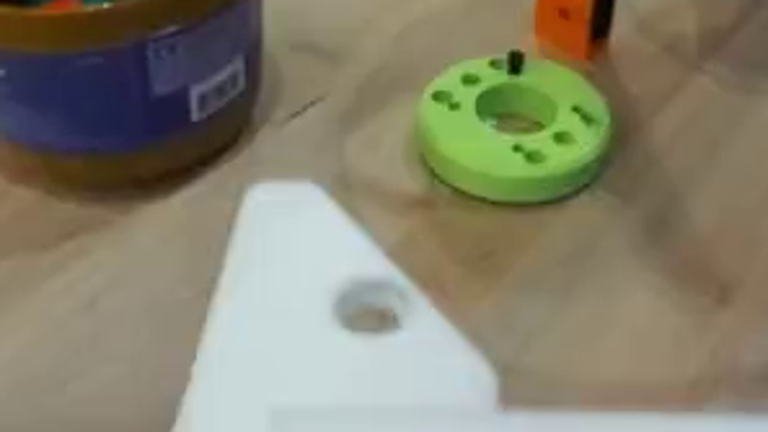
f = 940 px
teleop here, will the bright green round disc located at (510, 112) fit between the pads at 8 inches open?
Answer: Yes
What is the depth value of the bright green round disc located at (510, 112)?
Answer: 45.4 centimeters
